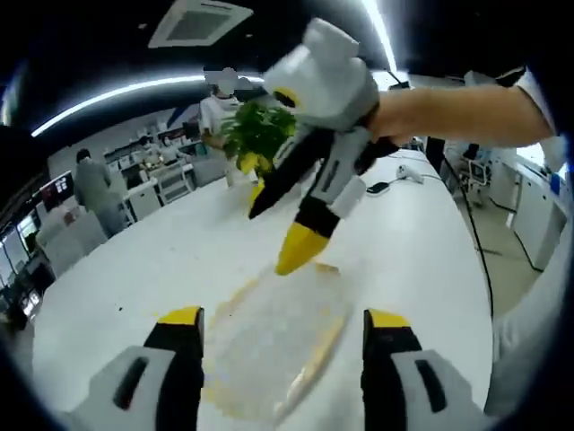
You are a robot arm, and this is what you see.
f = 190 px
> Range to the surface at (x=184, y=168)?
Approximately 255.7 cm.
